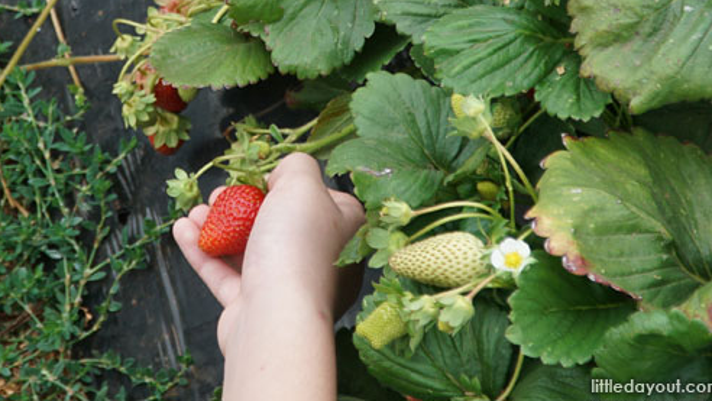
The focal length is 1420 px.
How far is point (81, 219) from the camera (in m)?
0.905
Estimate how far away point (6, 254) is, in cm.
91.6
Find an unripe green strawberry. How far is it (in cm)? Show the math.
Pixel: (442, 259)
Endpoints: (390, 264), (482, 256)
Size in pixels = sqrt((482 - 390)**2 + (264 - 256)**2) = 92 px
Real size ~ 3.6 cm
Depth = focal length * real size / size in pixels = 1420 * 3.6 / 92 = 55.6 cm
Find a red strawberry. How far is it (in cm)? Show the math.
Pixel: (230, 220)
Endpoints: (210, 255), (251, 186)
Size in pixels = sqrt((251 - 210)**2 + (255 - 186)**2) = 80 px
Real size ~ 3.9 cm
Depth = focal length * real size / size in pixels = 1420 * 3.9 / 80 = 69.2 cm
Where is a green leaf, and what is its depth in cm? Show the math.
Pixel: (400, 141)
Endpoints: (387, 197), (414, 80)
Size in pixels = sqrt((414 - 387)**2 + (197 - 80)**2) = 120 px
Real size ~ 5.1 cm
Depth = focal length * real size / size in pixels = 1420 * 5.1 / 120 = 60.3 cm
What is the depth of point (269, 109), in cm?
80.6
